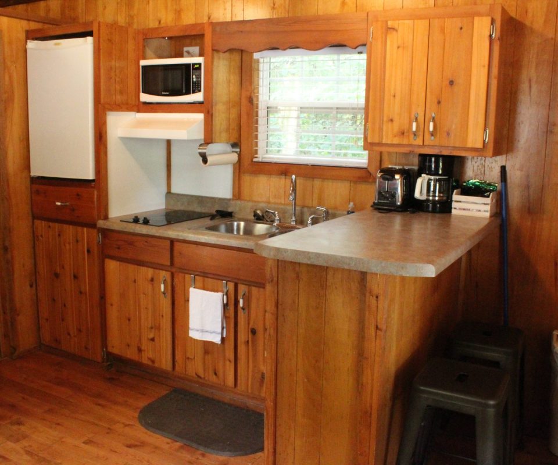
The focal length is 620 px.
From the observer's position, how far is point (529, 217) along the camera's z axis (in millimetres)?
3082

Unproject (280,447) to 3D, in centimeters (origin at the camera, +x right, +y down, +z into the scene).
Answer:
(1, 83, 240)

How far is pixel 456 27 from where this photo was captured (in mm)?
2791

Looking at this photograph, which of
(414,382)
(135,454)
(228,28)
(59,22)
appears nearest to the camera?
(414,382)

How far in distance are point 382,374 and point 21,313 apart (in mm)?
2788

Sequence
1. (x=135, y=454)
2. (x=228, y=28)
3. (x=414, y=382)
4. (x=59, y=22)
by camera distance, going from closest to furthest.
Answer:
(x=414, y=382), (x=135, y=454), (x=228, y=28), (x=59, y=22)

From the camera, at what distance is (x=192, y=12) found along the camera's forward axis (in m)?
3.84

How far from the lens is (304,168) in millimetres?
3625

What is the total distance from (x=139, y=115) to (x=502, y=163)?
215cm

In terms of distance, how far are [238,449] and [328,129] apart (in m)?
1.81

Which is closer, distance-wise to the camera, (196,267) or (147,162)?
(196,267)

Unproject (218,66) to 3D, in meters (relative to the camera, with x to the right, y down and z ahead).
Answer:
(-0.35, -0.97, 3.63)

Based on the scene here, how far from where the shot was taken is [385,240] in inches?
92.0

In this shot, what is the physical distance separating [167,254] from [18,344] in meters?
1.34

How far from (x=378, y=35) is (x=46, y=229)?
238cm

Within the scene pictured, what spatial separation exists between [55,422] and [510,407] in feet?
7.33

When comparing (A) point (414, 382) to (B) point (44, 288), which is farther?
(B) point (44, 288)

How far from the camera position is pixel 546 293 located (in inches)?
122

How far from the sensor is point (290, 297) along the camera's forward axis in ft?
7.49

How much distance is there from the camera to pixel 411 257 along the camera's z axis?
80.7 inches

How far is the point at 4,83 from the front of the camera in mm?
3768

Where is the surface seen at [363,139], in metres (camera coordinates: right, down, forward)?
(0.43, -0.47, 3.16)

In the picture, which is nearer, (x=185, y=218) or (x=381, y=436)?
(x=381, y=436)
